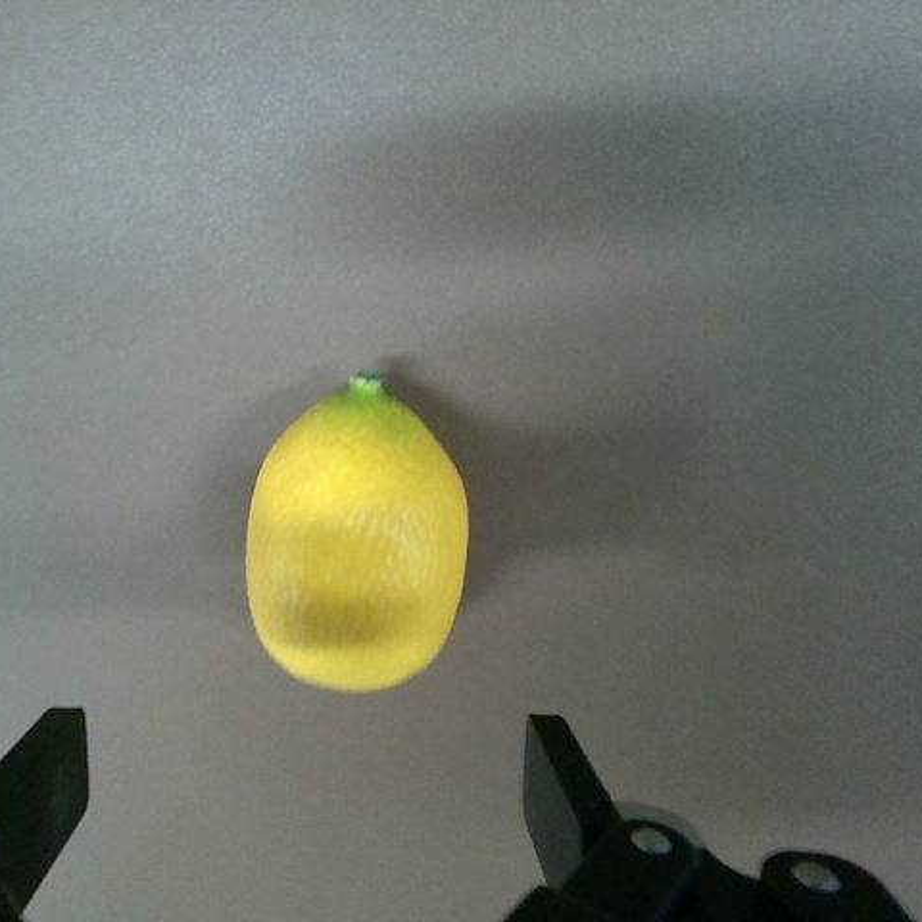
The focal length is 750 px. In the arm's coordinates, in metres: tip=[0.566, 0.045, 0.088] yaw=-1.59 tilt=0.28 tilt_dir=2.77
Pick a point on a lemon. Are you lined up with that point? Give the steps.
Lemon: at (358, 538)
Where the gripper would land: (328, 653)
Offset right in the picture: about 0.008 m
Offset up in the picture: about 0.034 m
Picture right, in the arm's axes = (cos(yaw), sin(yaw)) = (cos(-1.59), sin(-1.59)) = (-0.019, -1.000)
Picture up, in the arm's axes = (-sin(yaw), cos(yaw)) = (1.000, -0.019)
Move = offset right * picture right + offset up * picture up = 0.008 * (-0.019, -1.000) + 0.034 * (1.000, -0.019) = (0.034, -0.009) m
Goal = tip + move = (0.566, 0.045) + (0.034, -0.009) = (0.600, 0.036) m
Length of the move = sqrt(0.034^2 + (-0.009)^2) = 0.035 m
Lined up (within 0.02 m)? 0.035 >= 0.02, so no
